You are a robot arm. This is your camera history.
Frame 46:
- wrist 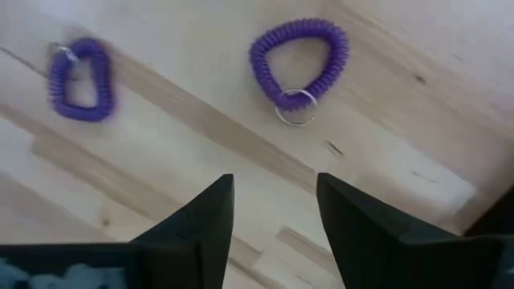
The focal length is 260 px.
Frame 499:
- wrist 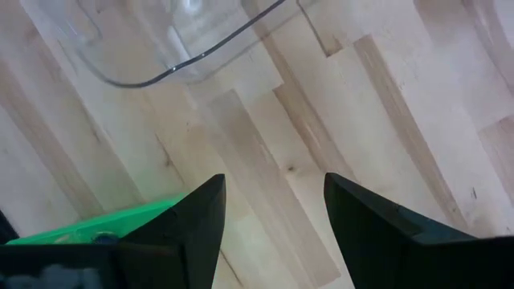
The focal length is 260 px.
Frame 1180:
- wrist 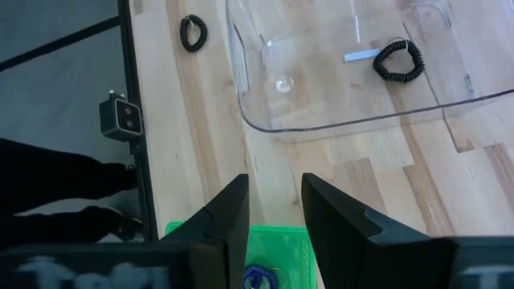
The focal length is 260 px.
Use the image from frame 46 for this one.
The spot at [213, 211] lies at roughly 3 inches from the camera.
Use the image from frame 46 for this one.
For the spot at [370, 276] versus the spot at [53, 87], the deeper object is the spot at [53, 87].
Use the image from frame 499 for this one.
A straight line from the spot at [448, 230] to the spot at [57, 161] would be 12 inches long.
